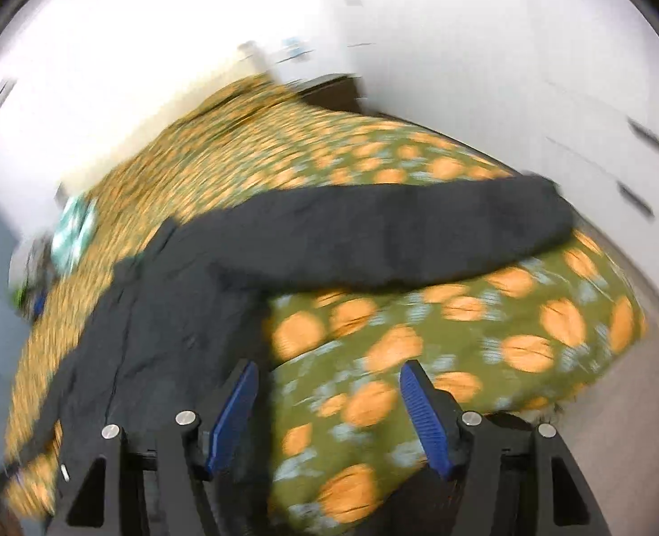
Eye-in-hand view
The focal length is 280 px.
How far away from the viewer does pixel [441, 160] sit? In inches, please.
15.0 inches.
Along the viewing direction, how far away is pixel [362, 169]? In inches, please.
17.7 inches.
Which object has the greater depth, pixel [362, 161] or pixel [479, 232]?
Pixel [362, 161].
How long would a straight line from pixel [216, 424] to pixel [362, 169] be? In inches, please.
17.6 inches.
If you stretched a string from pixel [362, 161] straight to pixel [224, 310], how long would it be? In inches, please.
13.3 inches.
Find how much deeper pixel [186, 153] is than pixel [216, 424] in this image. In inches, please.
44.2 inches.
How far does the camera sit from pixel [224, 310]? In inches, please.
12.4 inches.
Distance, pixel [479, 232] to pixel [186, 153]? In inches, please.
55.5 inches.
